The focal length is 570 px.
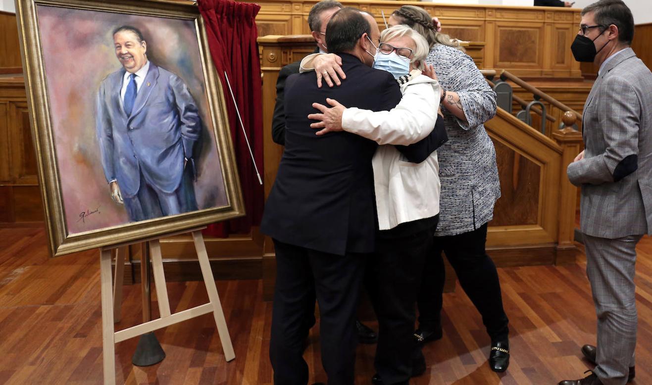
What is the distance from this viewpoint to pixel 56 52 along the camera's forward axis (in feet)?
6.51

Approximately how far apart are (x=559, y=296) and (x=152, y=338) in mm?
2142

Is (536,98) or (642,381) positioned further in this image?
(536,98)

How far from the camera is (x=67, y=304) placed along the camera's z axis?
3062 millimetres

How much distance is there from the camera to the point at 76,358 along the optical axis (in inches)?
96.7

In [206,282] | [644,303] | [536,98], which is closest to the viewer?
[206,282]

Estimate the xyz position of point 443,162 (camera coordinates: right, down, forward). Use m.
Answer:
(0.45, -0.12, 2.19)

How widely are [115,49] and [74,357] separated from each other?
1.32 meters

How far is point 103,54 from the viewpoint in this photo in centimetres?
210

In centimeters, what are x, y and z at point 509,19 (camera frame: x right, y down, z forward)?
(222, -210, 692)

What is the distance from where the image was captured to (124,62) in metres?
2.14

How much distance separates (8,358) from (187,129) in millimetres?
1266

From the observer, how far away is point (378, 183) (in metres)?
1.81

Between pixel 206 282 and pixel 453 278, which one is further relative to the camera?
pixel 453 278

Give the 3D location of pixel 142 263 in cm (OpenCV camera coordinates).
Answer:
(-80, 31, 248)

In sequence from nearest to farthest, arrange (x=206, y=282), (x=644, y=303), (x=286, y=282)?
(x=286, y=282)
(x=206, y=282)
(x=644, y=303)

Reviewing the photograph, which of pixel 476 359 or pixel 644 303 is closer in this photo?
pixel 476 359

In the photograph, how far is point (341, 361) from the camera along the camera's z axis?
1.86 m

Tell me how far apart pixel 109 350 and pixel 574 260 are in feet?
9.30

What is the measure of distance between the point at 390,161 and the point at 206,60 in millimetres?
1014

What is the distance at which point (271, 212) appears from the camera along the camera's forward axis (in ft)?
6.15

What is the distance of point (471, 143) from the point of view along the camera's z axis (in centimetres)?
219

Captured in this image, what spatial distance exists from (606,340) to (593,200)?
508mm
